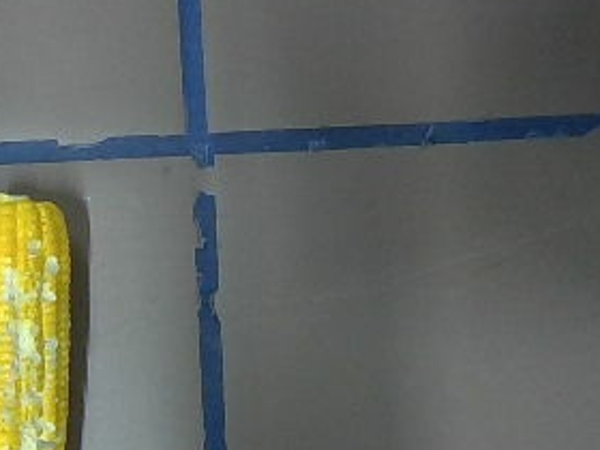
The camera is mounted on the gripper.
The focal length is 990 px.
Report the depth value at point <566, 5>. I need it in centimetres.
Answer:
45.5 centimetres.
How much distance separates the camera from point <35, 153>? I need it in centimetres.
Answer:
43.1 centimetres.
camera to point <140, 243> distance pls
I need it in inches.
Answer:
17.2 inches.
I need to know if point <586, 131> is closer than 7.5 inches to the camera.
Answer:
No.
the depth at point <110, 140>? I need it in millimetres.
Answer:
434 millimetres.
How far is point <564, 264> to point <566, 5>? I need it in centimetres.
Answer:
11.7 centimetres.
